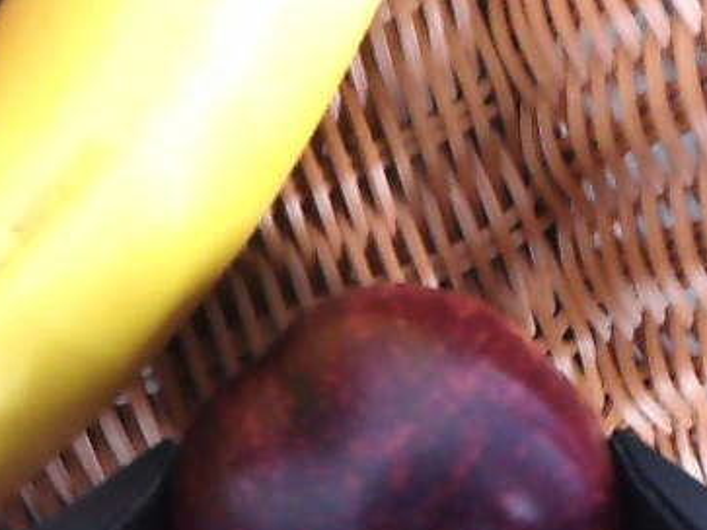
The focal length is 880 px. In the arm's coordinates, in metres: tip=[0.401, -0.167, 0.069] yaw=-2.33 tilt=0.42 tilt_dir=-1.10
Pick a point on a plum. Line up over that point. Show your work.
Plum: pixel (392, 501)
Going straight down, the gripper lands at: (403, 460)
Gap right in the picture ≈ -0.005 m
Gap up in the picture ≈ 0.001 m
Picture right, in the arm's axes = (cos(yaw), sin(yaw)) = (cos(-2.33), sin(-2.33)) = (-0.688, -0.725)
Picture up, in the arm's axes = (-sin(yaw), cos(yaw)) = (0.725, -0.688)
Move = gap right × picture right + gap up × picture up = -0.005 × (-0.688, -0.725) + 0.001 × (0.725, -0.688) = (0.004, 0.003) m
Target = tip + move = (0.401, -0.167) + (0.004, 0.003) = (0.405, -0.164) m
Distance to move = √(0.004² + 0.003²) = 0.005 m
Already lined up (within 0.02 m)? 0.005 < 0.02, so yes
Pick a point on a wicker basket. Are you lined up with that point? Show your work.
Wicker basket: pixel (694, 170)
Going straight down, the gripper lands at: (403, 460)
Gap right in the picture ≈ 0.043 m
Gap up in the picture ≈ 0.041 m
Picture right, in the arm's axes = (cos(yaw), sin(yaw)) = (cos(-2.33), sin(-2.33)) = (-0.688, -0.725)
Picture up, in the arm's axes = (-sin(yaw), cos(yaw)) = (0.725, -0.688)
Move = gap right × picture right + gap up × picture up = 0.043 × (-0.688, -0.725) + 0.041 × (0.725, -0.688) = (0.000, -0.059) m
Target = tip + move = (0.401, -0.167) + (0.000, -0.059) = (0.401, -0.226) m
Distance to move = √(0.000² + (-0.059)²) = 0.059 m
Lined up (within 0.02 m)? 0.059 ≥ 0.02, so no
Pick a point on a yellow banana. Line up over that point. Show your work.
Yellow banana: pixel (110, 170)
Going straight down, the gripper lands at: (403, 460)
Gap right in the picture ≈ -0.036 m
Gap up in the picture ≈ 0.038 m
Picture right, in the arm's axes = (cos(yaw), sin(yaw)) = (cos(-2.33), sin(-2.33)) = (-0.688, -0.725)
Picture up, in the arm's axes = (-sin(yaw), cos(yaw)) = (0.725, -0.688)
Move = gap right × picture right + gap up × picture up = -0.036 × (-0.688, -0.725) + 0.038 × (0.725, -0.688) = (0.052, 0.000) m
Target = tip + move = (0.401, -0.167) + (0.052, 0.000) = (0.453, -0.167) m
Distance to move = √(0.052² + 0.000²) = 0.052 m
Already lined up (within 0.02 m)? 0.052 ≥ 0.02, so no
